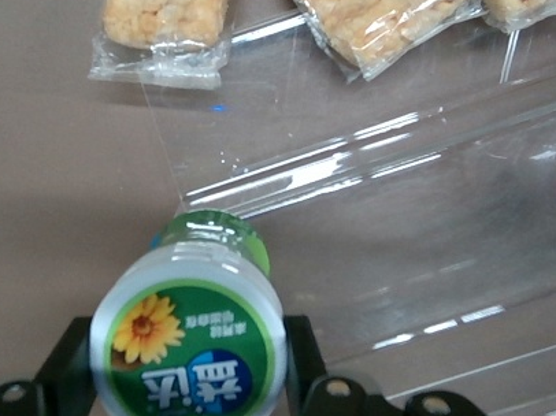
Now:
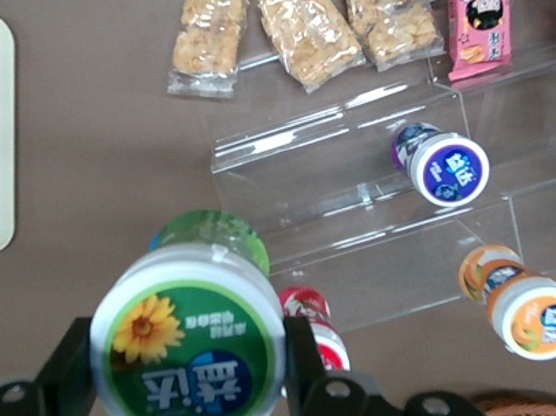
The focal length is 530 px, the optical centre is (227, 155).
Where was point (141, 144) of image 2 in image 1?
[51, 189]
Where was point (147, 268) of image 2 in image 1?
moved
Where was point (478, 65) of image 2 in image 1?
out of view
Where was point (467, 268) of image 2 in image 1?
out of view
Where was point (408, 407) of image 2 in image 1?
on the gripper
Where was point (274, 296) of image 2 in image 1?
moved
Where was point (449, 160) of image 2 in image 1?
out of view
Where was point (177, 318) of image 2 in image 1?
moved
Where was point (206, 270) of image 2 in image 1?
moved
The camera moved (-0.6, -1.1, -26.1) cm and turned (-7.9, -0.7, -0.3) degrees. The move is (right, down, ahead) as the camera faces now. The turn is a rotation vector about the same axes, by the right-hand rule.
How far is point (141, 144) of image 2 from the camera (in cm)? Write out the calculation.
Same point in image 1: (51, 189)
Lens distortion: small
Corrected for the turn = (51, 189) rotated by (7.9, 0.7, 0.3) degrees = (58, 115)
Shift in x = 58 - 141 = -83 px
Pixels from centre = 58 - 227 = -169 px
Depth = (focal length × move right - pixels from centre × move ahead) / shift = (530 × (-0.6) - (-169) × (-26.1)) / (-83) = (-318 - 4410.9) / (-83) = -4728.9 / (-83) = 57.0 cm
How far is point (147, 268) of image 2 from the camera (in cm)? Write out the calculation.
Same point in image 1: it moved, so can't triangulate
Depth ≈ 14.0 cm
